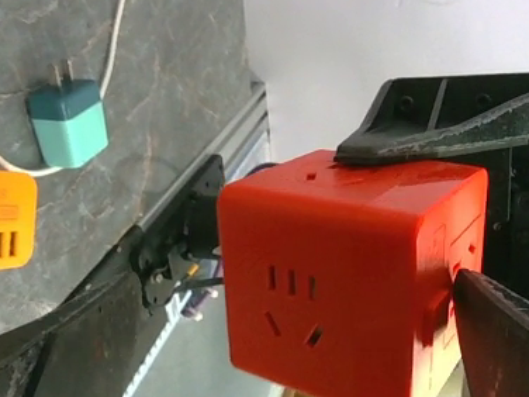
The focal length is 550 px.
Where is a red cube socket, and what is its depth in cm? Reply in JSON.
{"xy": [343, 256], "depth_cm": 13.4}
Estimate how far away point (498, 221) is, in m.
0.233
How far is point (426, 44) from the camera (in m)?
0.706
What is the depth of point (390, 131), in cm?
19.1
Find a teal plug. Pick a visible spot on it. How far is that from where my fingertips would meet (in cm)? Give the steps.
Where the fingertips would meet: at (294, 272), depth ≈ 14.9 cm
Teal plug: at (65, 109), depth ≈ 31.9 cm
Ahead = object depth - fingertip depth = 31.9 - 14.9 = 17.0 cm
Right of the fingertips ≈ -13.5 cm
Down from the fingertips ≈ -7.3 cm
Total distance = √(ahead² + right² + down²) = √(17.0² + (-13.5)² + (-7.3)²) = 22.9 cm
